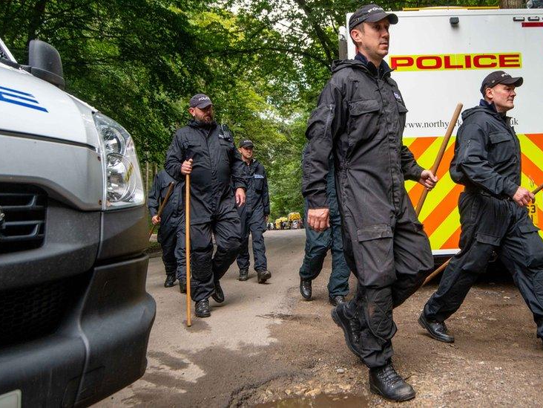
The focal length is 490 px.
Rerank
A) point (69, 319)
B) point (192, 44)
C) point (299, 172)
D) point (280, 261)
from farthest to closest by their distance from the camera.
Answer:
point (299, 172) > point (192, 44) > point (280, 261) > point (69, 319)

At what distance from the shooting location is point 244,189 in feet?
16.7

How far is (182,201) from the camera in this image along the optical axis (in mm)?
6469

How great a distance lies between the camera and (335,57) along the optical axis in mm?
14258

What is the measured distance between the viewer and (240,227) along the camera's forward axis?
4.94 metres

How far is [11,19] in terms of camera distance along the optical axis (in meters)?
9.59

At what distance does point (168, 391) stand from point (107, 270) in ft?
4.75

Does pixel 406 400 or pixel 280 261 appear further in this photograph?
pixel 280 261

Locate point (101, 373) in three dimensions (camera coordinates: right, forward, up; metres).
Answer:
(-0.55, 1.62, -0.55)

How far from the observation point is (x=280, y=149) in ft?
92.4

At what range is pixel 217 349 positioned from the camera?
3.68m

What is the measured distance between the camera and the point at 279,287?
20.5ft

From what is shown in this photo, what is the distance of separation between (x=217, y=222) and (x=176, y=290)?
6.43ft

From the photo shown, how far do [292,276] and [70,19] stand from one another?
768 centimetres

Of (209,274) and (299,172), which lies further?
(299,172)

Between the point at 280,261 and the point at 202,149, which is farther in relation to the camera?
the point at 280,261

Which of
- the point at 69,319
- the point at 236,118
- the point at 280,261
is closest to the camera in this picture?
the point at 69,319

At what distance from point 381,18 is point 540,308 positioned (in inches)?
85.8

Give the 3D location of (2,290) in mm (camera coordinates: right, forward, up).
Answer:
(-759, 1431, -243)

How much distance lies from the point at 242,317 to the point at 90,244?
3163 millimetres

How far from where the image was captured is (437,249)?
5.05 meters

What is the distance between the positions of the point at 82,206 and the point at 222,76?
13164 millimetres

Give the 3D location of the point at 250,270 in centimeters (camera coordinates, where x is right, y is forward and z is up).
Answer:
(-34, 805, -109)
